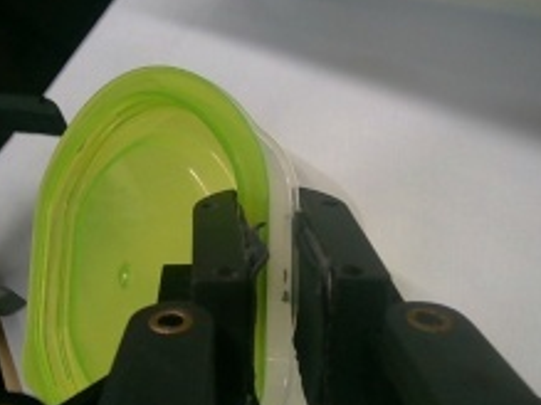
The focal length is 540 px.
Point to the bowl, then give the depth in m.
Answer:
(129, 243), 0.192 m

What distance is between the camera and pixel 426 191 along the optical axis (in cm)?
19.1

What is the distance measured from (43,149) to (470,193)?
31.8 cm

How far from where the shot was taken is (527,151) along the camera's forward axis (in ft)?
0.577

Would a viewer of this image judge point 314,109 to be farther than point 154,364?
Yes

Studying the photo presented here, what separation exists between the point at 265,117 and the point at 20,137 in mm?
265

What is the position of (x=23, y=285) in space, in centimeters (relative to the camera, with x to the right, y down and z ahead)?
(-15.6, 5.2, 32.6)

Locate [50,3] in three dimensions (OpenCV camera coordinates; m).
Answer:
(-0.458, -0.414, 1.076)

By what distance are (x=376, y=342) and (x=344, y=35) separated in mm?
198

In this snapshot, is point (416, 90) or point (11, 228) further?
point (11, 228)

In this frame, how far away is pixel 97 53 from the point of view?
40.6 centimetres

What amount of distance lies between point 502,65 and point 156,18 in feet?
0.831

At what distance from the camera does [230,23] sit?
0.310 metres

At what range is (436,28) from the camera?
0.219 metres

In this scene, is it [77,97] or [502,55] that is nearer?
[502,55]

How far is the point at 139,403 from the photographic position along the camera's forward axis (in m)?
0.057

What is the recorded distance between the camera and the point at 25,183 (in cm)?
38.2

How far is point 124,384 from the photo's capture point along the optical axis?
6.0 centimetres
